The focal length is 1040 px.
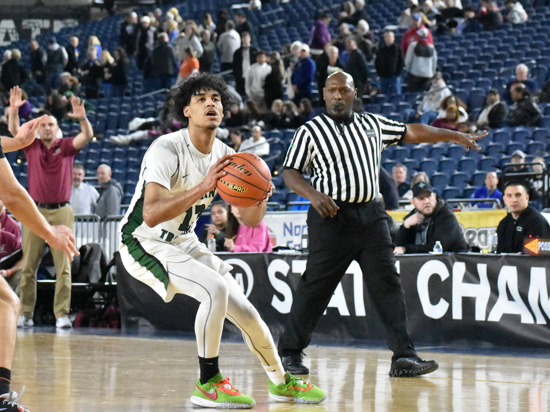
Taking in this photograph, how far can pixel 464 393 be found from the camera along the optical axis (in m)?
5.78

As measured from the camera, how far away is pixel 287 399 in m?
5.44

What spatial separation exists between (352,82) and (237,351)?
9.31 feet

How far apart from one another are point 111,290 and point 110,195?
92.8 inches

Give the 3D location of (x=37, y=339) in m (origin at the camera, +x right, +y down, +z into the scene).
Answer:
(-2.21, 1.24, 9.83)

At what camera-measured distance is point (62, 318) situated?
11476mm

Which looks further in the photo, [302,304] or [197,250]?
[302,304]

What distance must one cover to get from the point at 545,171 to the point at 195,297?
8.84 m

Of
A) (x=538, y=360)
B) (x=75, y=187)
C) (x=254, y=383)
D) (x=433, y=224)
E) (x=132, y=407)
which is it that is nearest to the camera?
(x=132, y=407)

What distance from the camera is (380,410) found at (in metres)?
5.05

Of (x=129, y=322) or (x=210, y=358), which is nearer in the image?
(x=210, y=358)

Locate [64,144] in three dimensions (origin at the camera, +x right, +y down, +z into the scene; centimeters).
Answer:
(-217, -64, 1088)

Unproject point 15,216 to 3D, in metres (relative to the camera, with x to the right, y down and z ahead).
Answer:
(-1.08, 0.04, 4.38)

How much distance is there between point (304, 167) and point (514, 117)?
10018 millimetres

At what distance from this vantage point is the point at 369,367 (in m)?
7.37

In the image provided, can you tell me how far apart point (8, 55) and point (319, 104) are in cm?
926

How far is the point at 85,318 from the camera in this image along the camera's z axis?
1219 centimetres

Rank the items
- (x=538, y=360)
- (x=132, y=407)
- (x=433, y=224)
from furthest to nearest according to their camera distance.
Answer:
(x=433, y=224)
(x=538, y=360)
(x=132, y=407)

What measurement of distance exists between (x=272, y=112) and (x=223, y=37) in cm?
495

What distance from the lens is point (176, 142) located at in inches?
209

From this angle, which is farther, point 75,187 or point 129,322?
point 75,187

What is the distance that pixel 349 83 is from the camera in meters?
6.71

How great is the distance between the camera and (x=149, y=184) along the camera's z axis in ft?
16.5
